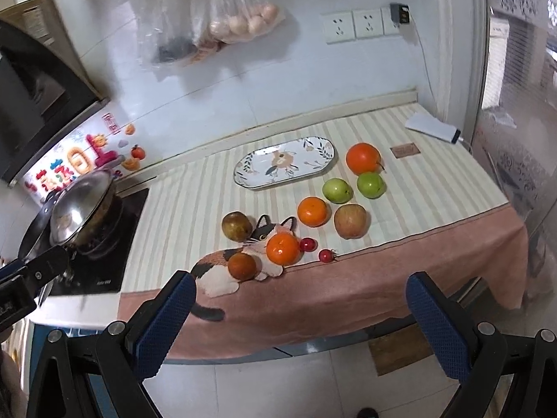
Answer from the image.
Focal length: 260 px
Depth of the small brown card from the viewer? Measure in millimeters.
640
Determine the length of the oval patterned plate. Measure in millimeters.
284
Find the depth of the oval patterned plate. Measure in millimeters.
702
